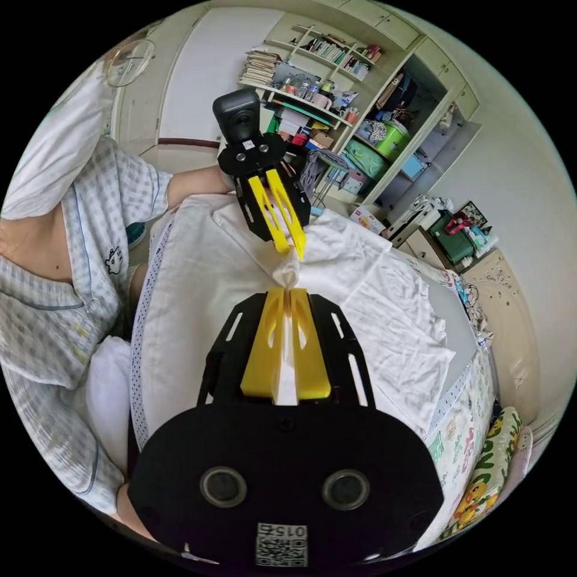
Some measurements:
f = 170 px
Query: Work out how far the point at (428, 257) is from the camera's viewpoint.
Result: 4.8 feet.
Query: At what distance from the camera does the point at (376, 204) appear?
Result: 8.0 feet.
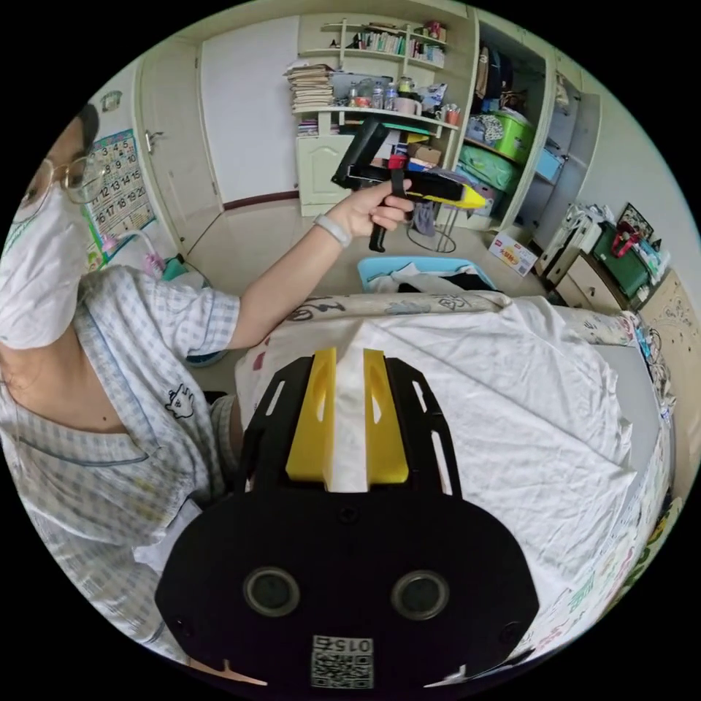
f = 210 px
Query: Work out how far the point at (457, 243) is from the camera's viewpoint.
Result: 5.1 feet.
Query: At what distance from the camera does the point at (524, 277) appear?
Result: 4.6 feet.
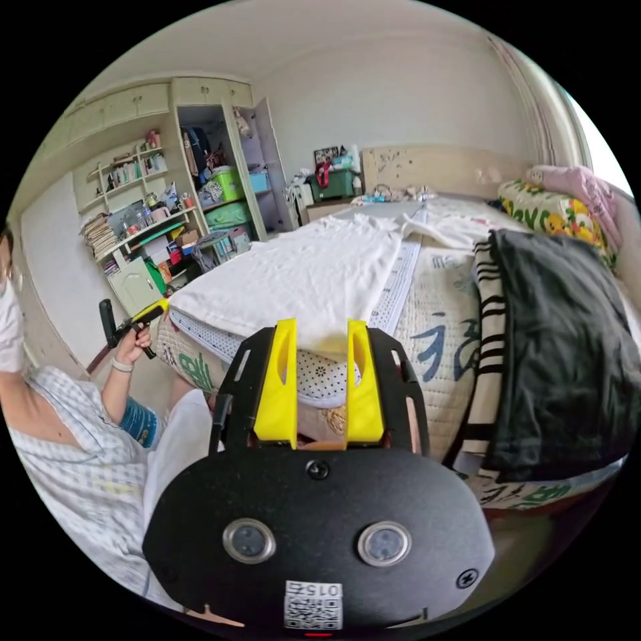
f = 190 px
Query: Work out how far the point at (248, 238) is from the camera's viewpoint.
Result: 8.8 feet.
Query: At what distance from the camera does the point at (454, 331) appear?
Result: 0.8 feet.
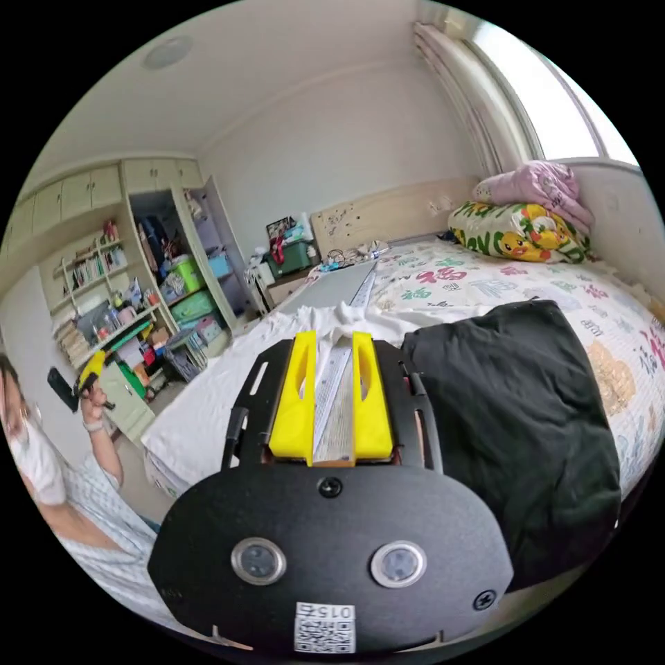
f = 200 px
Query: Work out how far the point at (225, 217) is from the camera's viewpoint.
Result: 8.3 feet.
Query: At what distance from the camera does the point at (278, 249) appear?
Result: 7.5 feet.
